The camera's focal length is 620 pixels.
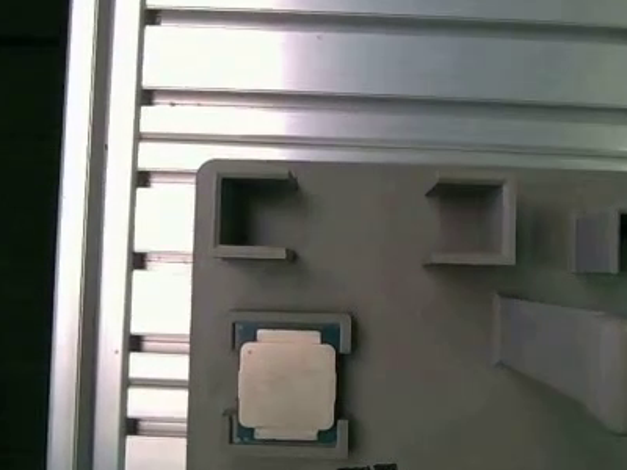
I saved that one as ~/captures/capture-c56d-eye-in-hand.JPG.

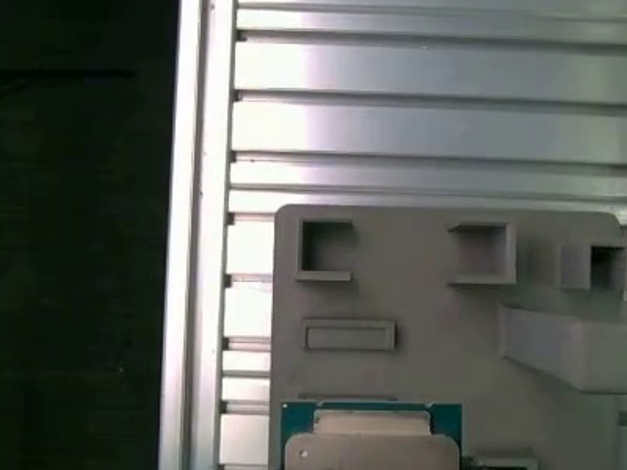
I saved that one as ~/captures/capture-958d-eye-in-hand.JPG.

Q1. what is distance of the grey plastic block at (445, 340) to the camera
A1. 38.5 centimetres

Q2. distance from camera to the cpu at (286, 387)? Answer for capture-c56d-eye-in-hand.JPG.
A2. 27.6 centimetres

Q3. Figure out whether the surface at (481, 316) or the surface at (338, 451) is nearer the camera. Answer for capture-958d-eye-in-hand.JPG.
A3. the surface at (338, 451)

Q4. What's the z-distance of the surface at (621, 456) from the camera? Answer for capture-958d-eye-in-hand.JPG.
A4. 38.4 centimetres

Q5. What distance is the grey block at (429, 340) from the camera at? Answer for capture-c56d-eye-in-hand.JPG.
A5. 29.0 centimetres

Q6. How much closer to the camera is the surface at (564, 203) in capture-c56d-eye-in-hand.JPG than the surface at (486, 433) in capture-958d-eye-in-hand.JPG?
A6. 9.0 centimetres

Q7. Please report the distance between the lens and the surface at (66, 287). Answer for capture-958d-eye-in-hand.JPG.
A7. 125.2 centimetres

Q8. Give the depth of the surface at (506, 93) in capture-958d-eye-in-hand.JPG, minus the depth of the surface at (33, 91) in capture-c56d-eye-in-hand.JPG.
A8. -78.0 centimetres

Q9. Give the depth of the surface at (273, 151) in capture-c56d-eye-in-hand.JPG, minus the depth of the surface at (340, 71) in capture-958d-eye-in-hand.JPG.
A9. -10.0 centimetres

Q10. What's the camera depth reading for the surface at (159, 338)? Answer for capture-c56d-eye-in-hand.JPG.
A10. 30.4 centimetres

